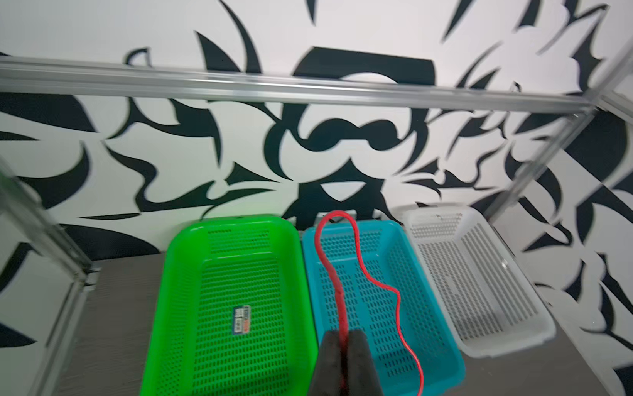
[request] Estimate how far from the lens the spot at pixel [302, 261] is. Measure in metres. Just the number.
[reply] 0.563
[request] Judging by depth only, is the spot at pixel [270, 391] nearer to the viewer than the spot at pixel [148, 52]? (yes/no)
[reply] No
[request] Taking depth into account, what's the distance between the spot at pixel [573, 344] and the spot at pixel [148, 52], in metres? Just the number.
[reply] 1.078
